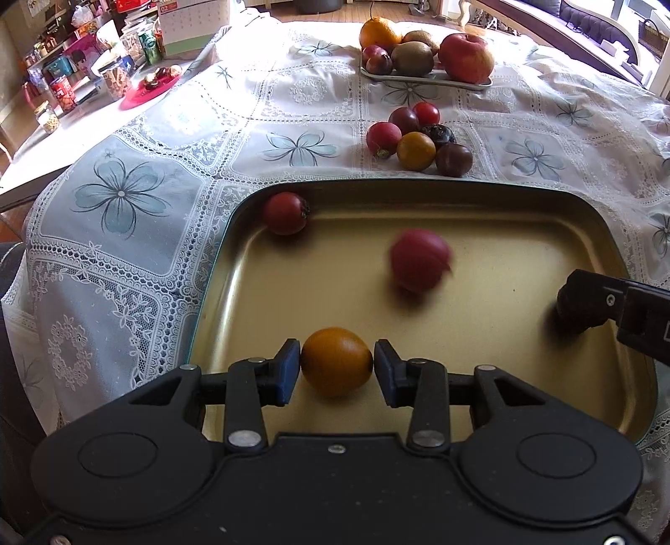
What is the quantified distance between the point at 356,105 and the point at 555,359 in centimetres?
36.0

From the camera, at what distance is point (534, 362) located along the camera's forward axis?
0.181m

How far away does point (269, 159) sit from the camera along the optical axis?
0.295 meters

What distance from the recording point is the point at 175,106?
0.843 ft

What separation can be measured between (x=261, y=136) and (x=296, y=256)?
0.172 metres

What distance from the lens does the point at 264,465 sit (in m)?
0.052

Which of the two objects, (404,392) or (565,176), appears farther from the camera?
(565,176)

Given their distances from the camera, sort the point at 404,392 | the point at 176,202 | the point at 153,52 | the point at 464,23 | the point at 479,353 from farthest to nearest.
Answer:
the point at 464,23 → the point at 153,52 → the point at 176,202 → the point at 479,353 → the point at 404,392

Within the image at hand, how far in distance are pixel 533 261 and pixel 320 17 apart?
2444 millimetres

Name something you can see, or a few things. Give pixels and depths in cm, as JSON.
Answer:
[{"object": "gold tray", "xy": [523, 201], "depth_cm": 22.7}, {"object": "orange fruit", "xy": [337, 360], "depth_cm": 14.1}, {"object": "pink-red fruit", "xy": [418, 260], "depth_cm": 18.7}, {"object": "white plate", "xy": [423, 77], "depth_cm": 36.7}, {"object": "red fruit", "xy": [287, 211], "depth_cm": 22.9}]

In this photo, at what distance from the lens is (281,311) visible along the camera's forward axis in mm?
212

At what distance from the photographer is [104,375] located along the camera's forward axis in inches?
5.25

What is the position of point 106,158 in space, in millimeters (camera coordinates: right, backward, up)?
(-190, -189, 94)

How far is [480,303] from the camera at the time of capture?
0.682 ft

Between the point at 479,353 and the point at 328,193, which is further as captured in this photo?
the point at 328,193

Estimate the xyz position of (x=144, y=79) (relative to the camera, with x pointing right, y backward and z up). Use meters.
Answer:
(-0.597, -0.677, 0.591)

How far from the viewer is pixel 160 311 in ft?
0.576

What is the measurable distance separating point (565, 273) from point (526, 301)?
54 mm
